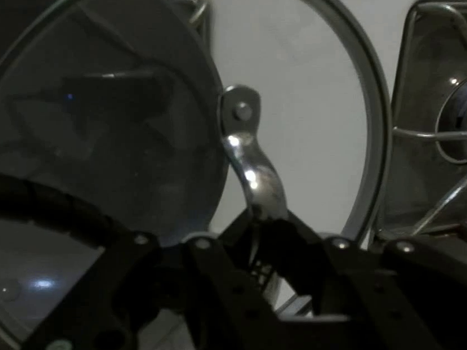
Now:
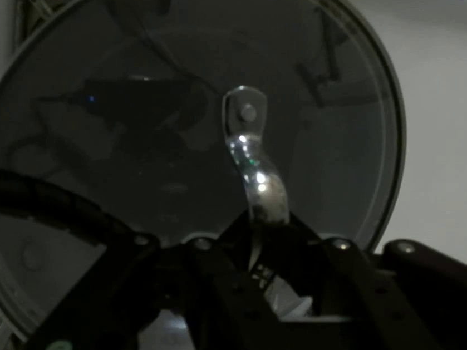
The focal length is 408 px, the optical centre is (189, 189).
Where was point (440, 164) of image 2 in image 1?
[322, 91]
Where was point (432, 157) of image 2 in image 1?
[313, 86]
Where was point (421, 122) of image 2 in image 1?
[291, 54]
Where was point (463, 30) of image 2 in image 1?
out of view
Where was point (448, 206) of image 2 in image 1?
[342, 129]
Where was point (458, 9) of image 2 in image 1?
out of view
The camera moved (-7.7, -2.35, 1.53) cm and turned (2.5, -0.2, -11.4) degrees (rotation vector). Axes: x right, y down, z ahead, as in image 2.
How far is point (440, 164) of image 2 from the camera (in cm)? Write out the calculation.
Same point in image 1: (322, 91)
Lens distortion: small
Corrected for the turn = (322, 91) rotated by (-2.5, 0.2, 11.4) degrees = (337, 137)
Disparity in x = 337 - 440 = -103 px
Pixels from centre = 337 - 189 = 148 px
Depth = (focal length * move right - pixels from centre * move ahead) / disparity = (408 * (-7.7) - 148 * 1.53) / (-103) = (-3141.6 - 226.44) / (-103) = -3368.04 / (-103) = 32.7 cm
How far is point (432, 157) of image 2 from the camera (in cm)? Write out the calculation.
Same point in image 1: (313, 86)
Lens distortion: small
Corrected for the turn = (313, 86) rotated by (-2.5, 0.2, 11.4) degrees = (330, 131)
Disparity in x = 330 - 432 = -102 px
Pixels from centre = 330 - 189 = 141 px
Depth = (focal length * move right - pixels from centre * move ahead) / disparity = (408 * (-7.7) - 141 * 1.53) / (-102) = (-3141.6 - 215.73) / (-102) = -3357.33 / (-102) = 32.9 cm
